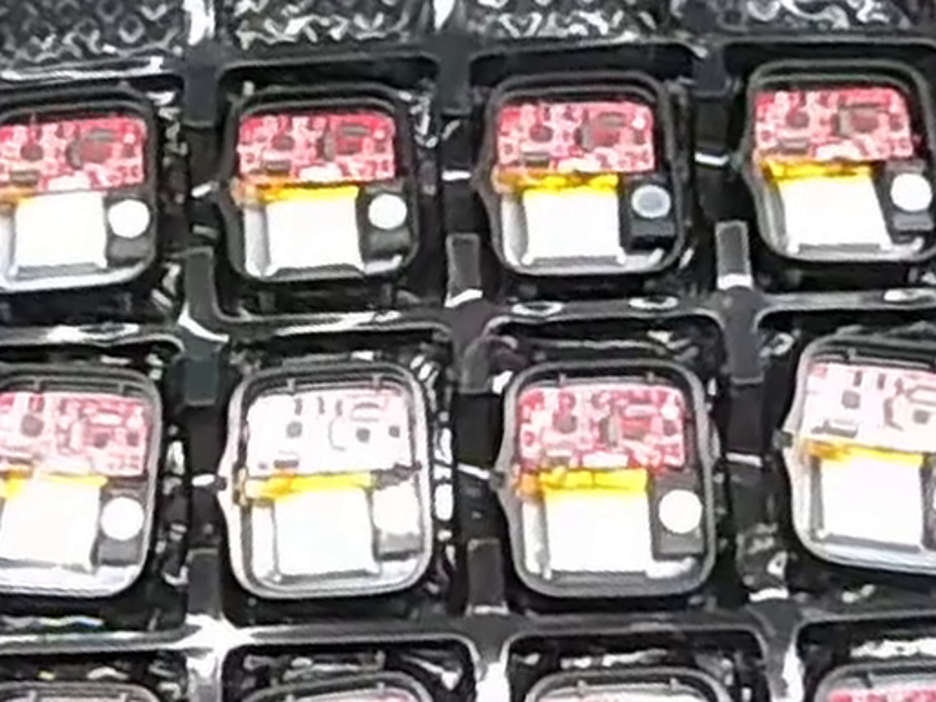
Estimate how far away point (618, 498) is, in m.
0.246
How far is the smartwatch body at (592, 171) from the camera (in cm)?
26.8
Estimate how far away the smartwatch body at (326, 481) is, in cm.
25.3
